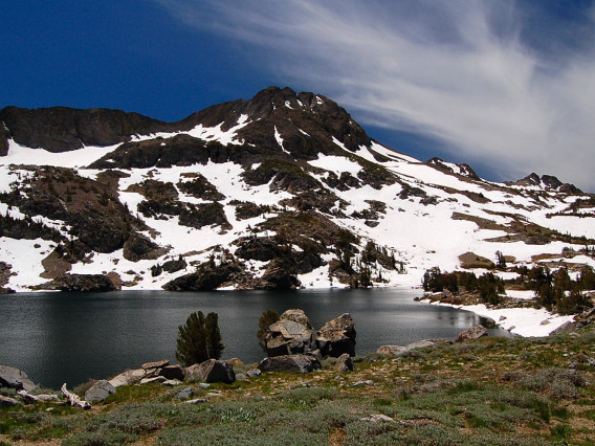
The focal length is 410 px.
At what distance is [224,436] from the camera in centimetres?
1170

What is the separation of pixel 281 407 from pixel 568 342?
21.7 m

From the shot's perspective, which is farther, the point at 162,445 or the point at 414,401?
the point at 414,401

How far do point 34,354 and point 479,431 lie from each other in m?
44.0

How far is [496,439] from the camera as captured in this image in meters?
10.9

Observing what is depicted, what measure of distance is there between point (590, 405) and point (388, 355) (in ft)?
56.5

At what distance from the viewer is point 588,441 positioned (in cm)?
1114

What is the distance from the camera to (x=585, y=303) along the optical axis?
2056 inches

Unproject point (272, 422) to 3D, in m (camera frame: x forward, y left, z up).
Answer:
(13.23, 0.81, -6.53)

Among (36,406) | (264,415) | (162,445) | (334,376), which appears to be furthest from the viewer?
(334,376)

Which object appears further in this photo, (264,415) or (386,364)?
(386,364)

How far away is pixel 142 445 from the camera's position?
1204 centimetres

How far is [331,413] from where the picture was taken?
1352 cm

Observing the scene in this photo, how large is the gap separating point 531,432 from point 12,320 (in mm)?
73727

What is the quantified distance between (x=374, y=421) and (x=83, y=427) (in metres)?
9.63

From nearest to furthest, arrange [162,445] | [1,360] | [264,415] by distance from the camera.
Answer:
[162,445]
[264,415]
[1,360]

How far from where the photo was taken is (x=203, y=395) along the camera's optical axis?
19.1 m

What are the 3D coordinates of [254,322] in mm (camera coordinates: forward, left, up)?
(62100, 6710, -15400)

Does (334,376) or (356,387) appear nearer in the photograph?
(356,387)

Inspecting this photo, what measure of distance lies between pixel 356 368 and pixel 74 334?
137 ft

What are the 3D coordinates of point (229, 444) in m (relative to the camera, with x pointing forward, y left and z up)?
(10.93, 1.84, -6.00)

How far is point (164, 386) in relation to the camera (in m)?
21.6

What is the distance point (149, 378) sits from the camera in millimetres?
23253
